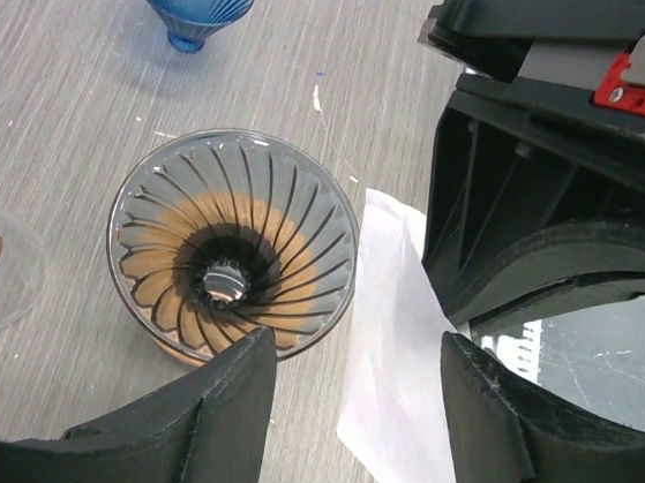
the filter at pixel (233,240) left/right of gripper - left
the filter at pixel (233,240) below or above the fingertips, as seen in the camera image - above
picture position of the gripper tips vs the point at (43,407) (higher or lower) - higher
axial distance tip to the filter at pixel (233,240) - 11cm
